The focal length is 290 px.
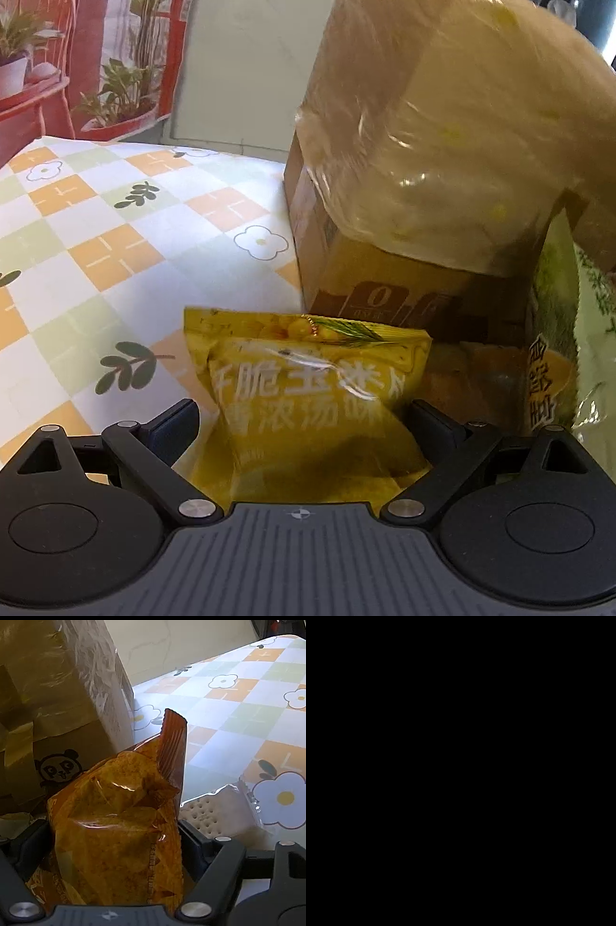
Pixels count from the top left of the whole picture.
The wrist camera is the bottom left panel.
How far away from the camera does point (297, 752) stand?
23.5 centimetres

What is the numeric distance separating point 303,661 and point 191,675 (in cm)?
16.9

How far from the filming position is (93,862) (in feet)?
0.35

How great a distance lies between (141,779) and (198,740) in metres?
0.18

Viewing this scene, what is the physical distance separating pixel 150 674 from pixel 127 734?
4.728 ft

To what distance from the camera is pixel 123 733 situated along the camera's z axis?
0.926 ft

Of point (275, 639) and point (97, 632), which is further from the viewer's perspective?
point (275, 639)

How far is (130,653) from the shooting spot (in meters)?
1.55

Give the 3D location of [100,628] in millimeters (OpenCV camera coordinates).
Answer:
(-55, -164, 299)

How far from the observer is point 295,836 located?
18.2 cm

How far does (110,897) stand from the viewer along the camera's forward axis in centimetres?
10.3

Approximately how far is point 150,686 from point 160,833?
0.35 metres

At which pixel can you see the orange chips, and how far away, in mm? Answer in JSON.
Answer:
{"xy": [116, 838], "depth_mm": 108}

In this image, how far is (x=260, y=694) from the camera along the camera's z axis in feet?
1.04

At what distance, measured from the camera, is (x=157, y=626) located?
4.794 ft

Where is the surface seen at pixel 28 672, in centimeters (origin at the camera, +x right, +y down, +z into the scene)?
(-8.7, -7.2, 18.6)

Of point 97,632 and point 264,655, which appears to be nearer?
point 97,632

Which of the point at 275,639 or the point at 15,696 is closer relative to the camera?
the point at 15,696
